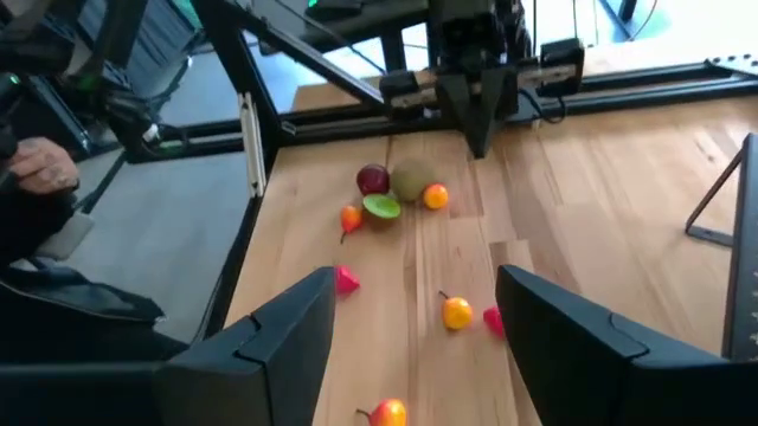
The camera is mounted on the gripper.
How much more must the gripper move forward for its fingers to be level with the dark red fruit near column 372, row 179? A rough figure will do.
397 mm.

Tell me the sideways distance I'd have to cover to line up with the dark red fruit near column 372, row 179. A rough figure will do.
Left: 30 mm.

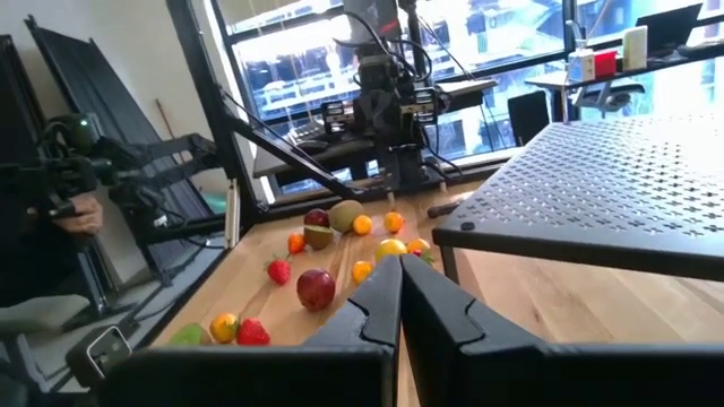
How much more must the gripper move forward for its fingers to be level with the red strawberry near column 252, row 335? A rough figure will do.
222 mm.

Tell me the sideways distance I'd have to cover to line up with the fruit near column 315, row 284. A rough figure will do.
Left: 76 mm.

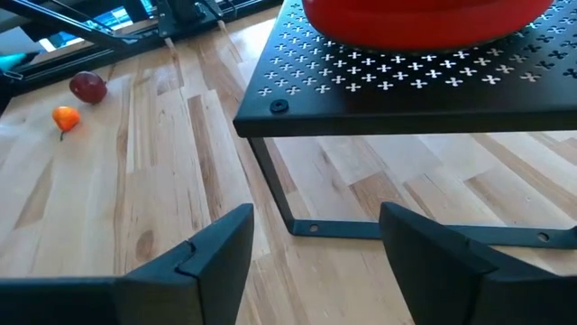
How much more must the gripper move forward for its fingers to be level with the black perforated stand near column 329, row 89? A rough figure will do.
62 mm.

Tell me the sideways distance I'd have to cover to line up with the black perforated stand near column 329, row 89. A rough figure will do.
Right: 7 mm.

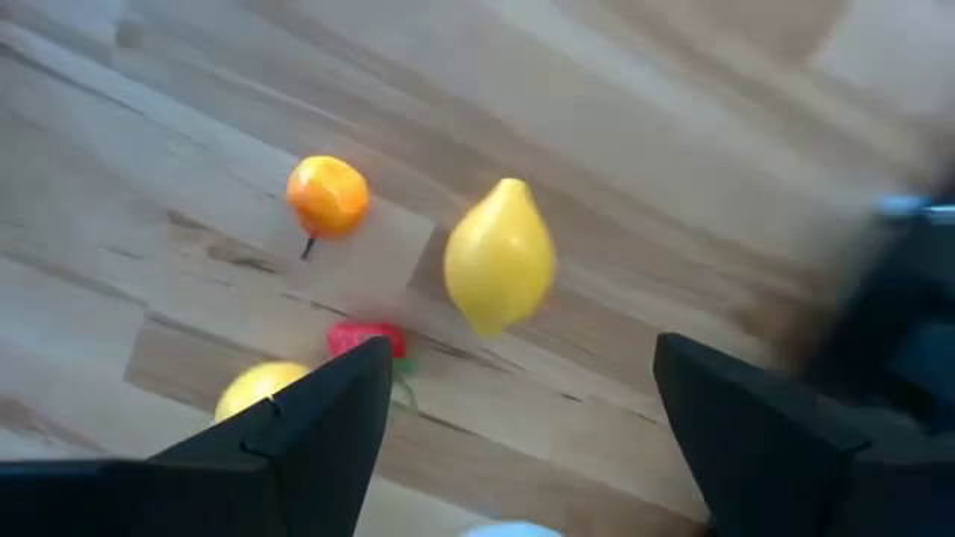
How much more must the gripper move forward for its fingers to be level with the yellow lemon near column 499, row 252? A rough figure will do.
77 mm.

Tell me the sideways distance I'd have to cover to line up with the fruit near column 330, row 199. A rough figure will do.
Left: 71 mm.

